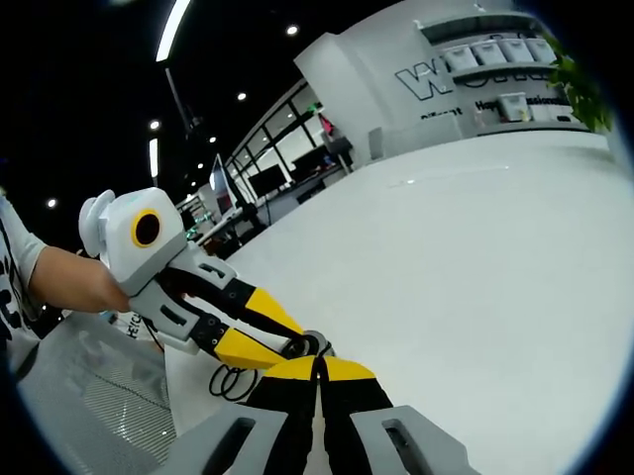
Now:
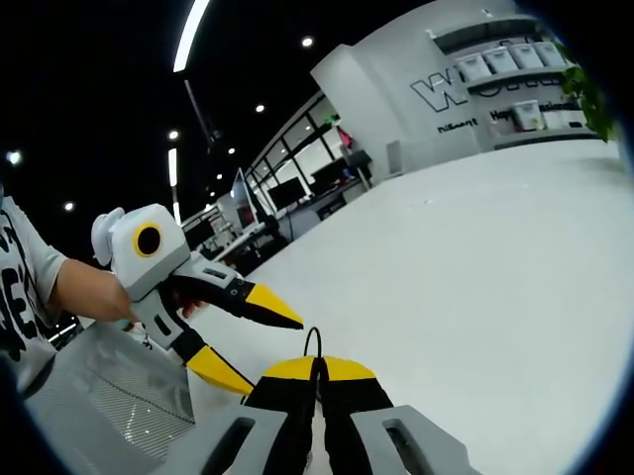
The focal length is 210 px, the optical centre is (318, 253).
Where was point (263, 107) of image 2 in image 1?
[244, 95]
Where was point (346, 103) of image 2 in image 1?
[329, 91]
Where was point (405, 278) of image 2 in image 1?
[380, 252]
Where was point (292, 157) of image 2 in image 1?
[274, 145]
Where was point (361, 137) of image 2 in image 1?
[343, 124]
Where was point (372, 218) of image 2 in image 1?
[350, 199]
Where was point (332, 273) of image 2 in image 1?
[307, 251]
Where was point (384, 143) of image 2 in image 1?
[366, 131]
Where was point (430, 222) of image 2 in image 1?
[407, 200]
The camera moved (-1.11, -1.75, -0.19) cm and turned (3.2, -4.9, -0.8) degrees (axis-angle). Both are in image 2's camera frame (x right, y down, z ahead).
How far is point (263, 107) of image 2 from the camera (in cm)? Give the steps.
Same point in image 1: (244, 95)
Lens distortion: too large to triangulate
Depth ~ 259.1 cm
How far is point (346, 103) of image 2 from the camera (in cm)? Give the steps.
Same point in image 1: (329, 91)
Lens distortion: too large to triangulate
Depth ~ 192.4 cm
